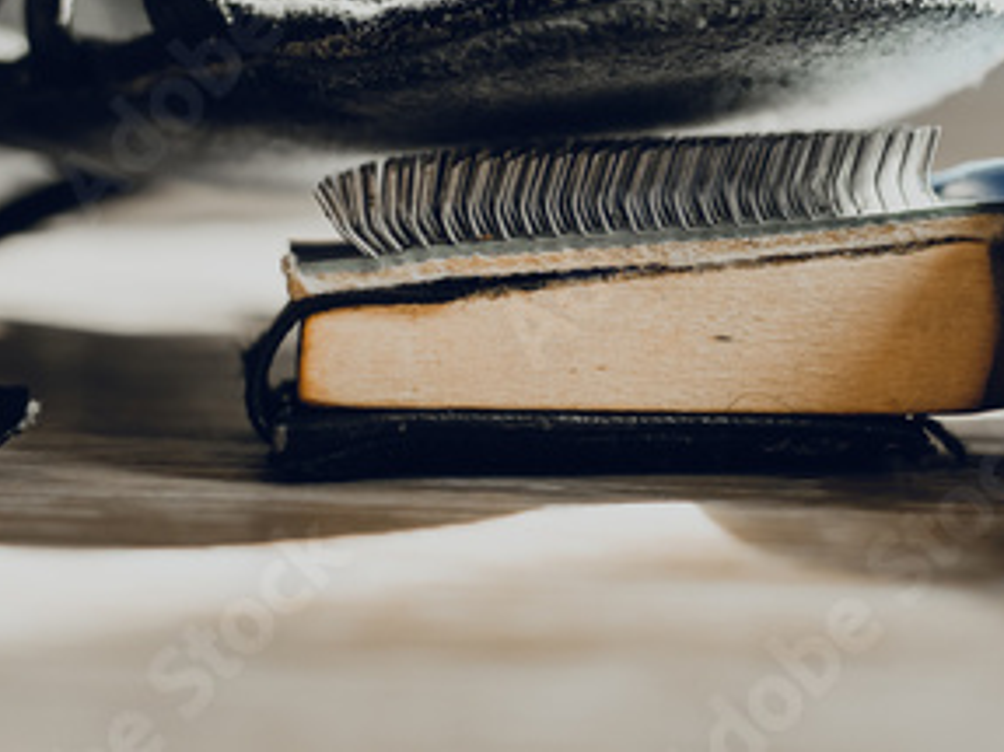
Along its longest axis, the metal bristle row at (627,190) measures 5.0 centimetres.
